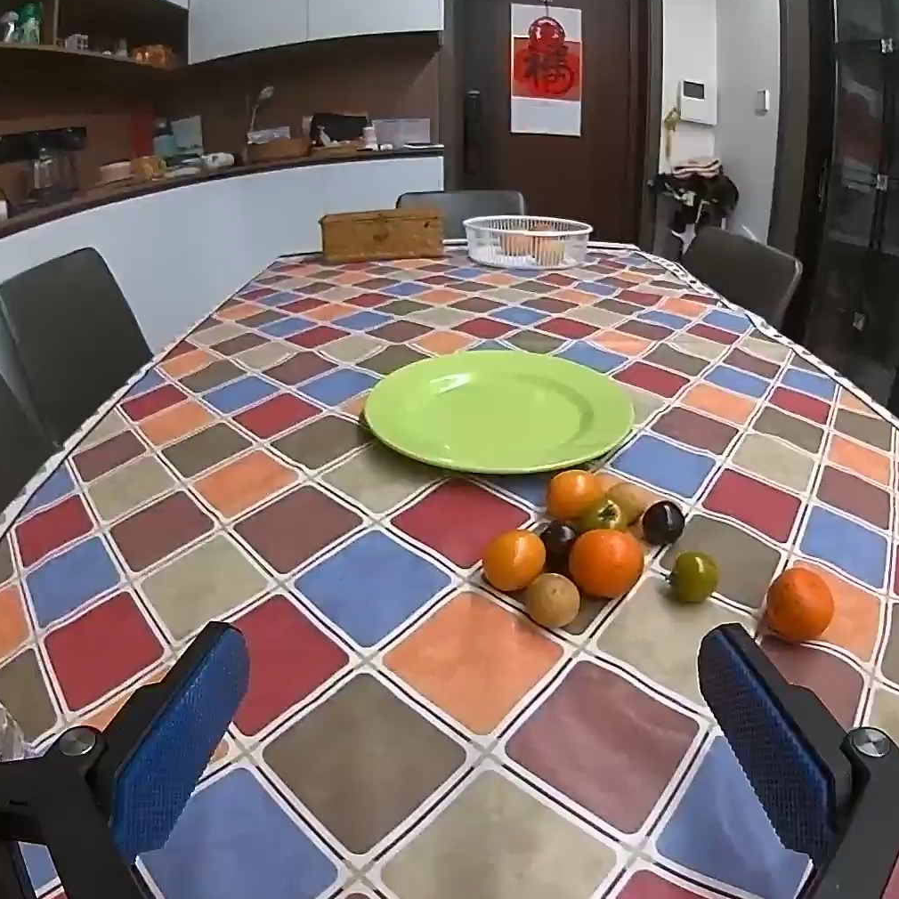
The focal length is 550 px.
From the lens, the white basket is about 37.5 inches away.
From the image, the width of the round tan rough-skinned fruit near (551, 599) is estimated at 1.1 inches.
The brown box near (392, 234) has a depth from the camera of 41.2 inches.
